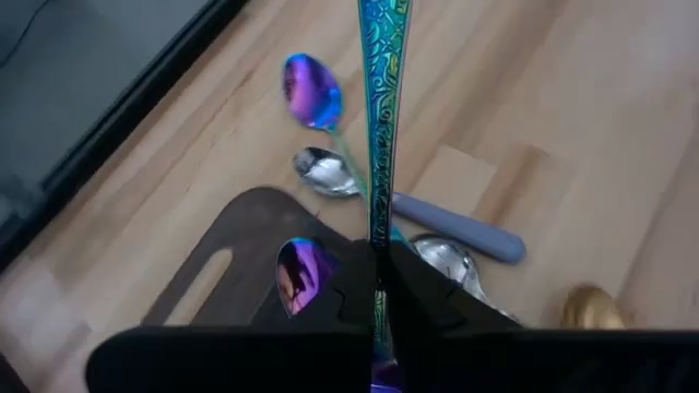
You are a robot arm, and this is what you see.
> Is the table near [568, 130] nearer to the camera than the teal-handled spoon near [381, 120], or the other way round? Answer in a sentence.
Of the teal-handled spoon near [381, 120] and the table near [568, 130], the one in front from the camera's view is the teal-handled spoon.
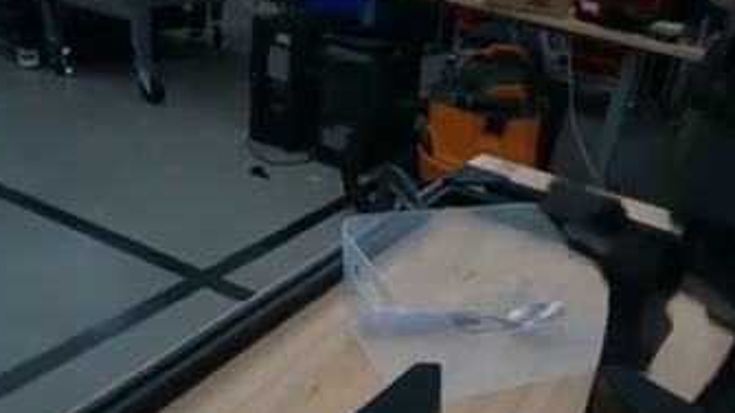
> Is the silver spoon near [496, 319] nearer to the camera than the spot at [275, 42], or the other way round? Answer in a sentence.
Of the spot at [275, 42] and the silver spoon near [496, 319], the one in front from the camera's view is the silver spoon near [496, 319].
